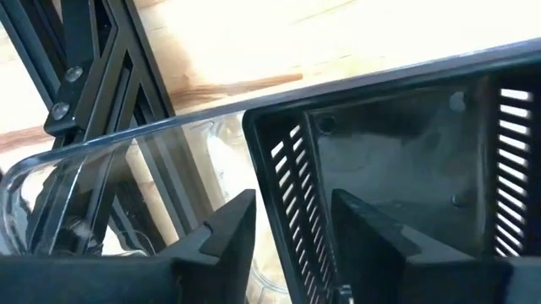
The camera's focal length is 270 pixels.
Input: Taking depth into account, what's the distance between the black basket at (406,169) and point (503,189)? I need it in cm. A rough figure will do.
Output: Roughly 4 cm.
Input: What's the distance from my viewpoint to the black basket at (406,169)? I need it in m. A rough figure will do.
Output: Roughly 0.14 m.
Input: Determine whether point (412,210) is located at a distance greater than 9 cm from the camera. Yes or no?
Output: Yes.
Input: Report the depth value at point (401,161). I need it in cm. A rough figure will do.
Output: Roughly 14 cm.
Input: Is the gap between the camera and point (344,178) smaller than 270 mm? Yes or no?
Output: Yes.
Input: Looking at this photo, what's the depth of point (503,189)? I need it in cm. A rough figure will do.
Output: Roughly 12 cm.
